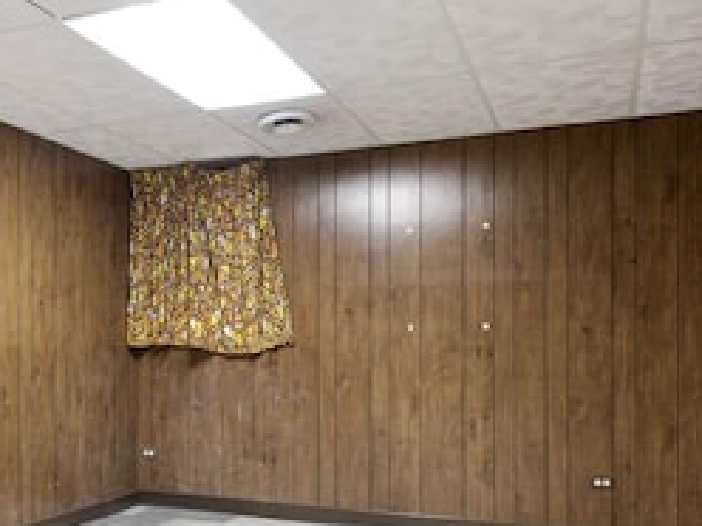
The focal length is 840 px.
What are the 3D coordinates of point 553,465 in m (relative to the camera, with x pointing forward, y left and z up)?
(5.84, -1.29, -1.37)

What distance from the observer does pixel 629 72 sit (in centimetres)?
483

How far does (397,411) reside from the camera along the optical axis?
20.1 feet

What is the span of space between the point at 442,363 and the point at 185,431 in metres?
2.10

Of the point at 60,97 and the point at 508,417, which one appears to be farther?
the point at 508,417

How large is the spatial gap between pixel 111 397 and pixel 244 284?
1.39 meters

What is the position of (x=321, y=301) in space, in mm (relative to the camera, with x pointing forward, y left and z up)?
(6385, 255, -303)

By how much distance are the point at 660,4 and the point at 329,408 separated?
138 inches

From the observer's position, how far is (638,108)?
564cm

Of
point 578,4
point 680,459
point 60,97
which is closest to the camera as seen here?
point 578,4

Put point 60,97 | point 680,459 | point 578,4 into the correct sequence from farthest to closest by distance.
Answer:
point 680,459, point 60,97, point 578,4

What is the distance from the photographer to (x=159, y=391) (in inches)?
261

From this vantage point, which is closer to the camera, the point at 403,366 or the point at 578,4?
the point at 578,4

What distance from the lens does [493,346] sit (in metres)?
6.04

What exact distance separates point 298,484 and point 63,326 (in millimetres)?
2137

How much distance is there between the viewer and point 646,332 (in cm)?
584

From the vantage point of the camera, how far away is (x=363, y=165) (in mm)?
6372

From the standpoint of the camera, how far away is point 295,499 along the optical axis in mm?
6256

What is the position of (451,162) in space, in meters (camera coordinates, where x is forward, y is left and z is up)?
(6.19, -0.64, 0.67)

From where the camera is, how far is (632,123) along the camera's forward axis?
19.6ft

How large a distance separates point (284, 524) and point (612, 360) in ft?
8.25

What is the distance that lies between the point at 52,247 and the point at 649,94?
384cm
